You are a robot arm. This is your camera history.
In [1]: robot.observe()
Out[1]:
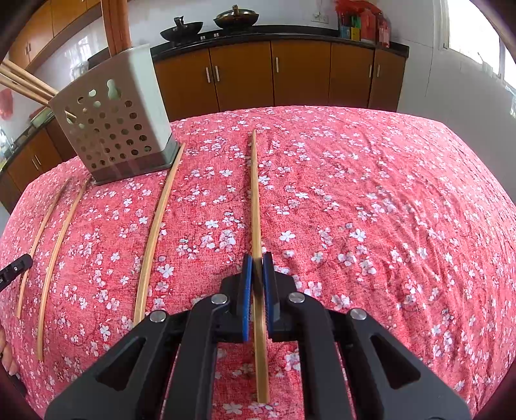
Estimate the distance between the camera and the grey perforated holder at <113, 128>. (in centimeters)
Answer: 15.7
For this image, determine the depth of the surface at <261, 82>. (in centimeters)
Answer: 109.7
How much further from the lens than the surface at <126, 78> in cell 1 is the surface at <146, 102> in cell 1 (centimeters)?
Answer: 2.9
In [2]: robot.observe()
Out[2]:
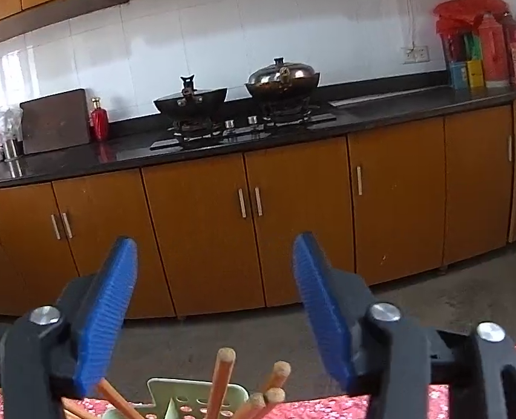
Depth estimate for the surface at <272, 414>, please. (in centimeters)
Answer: 38.6
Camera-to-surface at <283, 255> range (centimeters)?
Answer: 144.0
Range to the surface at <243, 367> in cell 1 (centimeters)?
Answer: 8.6
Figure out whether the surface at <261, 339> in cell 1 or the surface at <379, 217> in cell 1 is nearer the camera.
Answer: surface at <261, 339> in cell 1
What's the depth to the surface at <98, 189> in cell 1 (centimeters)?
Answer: 20.1
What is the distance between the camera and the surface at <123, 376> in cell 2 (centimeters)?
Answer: 125.8
